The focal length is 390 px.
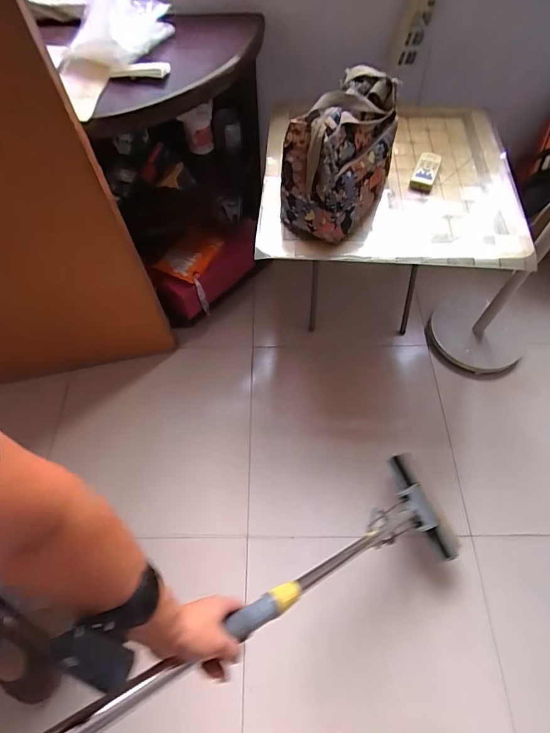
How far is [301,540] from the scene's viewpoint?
41.04 inches

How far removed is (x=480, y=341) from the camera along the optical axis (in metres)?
1.281

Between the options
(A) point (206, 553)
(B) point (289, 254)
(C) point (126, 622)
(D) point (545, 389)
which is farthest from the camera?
(D) point (545, 389)

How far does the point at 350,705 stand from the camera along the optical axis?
0.946 m

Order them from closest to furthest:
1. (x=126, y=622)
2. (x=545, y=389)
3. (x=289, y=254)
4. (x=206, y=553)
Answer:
(x=126, y=622), (x=289, y=254), (x=206, y=553), (x=545, y=389)

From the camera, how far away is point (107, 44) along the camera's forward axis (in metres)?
0.766

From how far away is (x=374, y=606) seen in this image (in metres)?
1.021

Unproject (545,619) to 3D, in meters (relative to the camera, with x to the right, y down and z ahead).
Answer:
(0.672, 0.630, 0.967)

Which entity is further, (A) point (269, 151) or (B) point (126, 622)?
(A) point (269, 151)

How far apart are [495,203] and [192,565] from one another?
1.171 m

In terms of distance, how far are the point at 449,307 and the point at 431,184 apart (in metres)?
0.481

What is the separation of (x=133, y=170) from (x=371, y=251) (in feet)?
2.284

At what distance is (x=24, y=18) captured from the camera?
22.06 inches

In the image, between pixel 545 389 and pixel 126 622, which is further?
pixel 545 389

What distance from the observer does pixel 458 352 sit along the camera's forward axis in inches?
51.83

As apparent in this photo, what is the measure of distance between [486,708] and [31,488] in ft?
3.667

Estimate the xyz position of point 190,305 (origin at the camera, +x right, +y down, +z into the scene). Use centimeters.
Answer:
(-27.0, -19.4, 124.4)

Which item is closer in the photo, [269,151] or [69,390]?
[269,151]

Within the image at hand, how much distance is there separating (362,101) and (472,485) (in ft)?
3.439

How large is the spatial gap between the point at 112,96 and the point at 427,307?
41.88 inches

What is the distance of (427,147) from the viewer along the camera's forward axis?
1.011 meters

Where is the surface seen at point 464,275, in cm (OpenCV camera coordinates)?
(59.8, -28.9, 123.0)

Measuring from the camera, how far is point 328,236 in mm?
839
